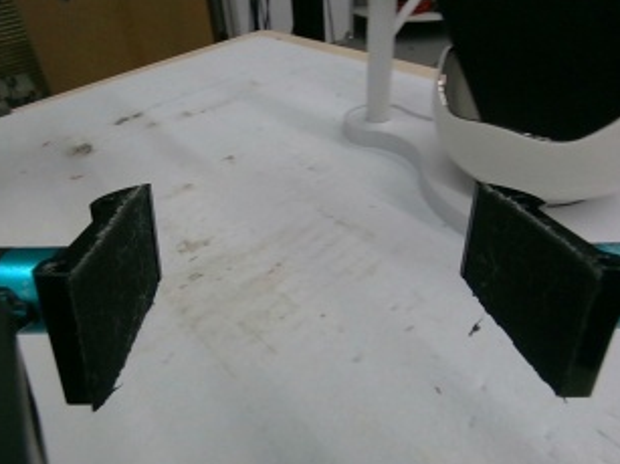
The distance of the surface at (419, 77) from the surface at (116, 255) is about 18.2 inches.
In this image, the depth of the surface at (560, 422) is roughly 7.2 inches.
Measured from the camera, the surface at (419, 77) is 19.1 inches away.
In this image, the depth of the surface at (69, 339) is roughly 2.8 inches.
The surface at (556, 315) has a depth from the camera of 3.4 inches.
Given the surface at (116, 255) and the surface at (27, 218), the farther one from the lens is the surface at (27, 218).
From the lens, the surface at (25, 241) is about 11.9 inches away.
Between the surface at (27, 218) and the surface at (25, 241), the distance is 1.2 inches.
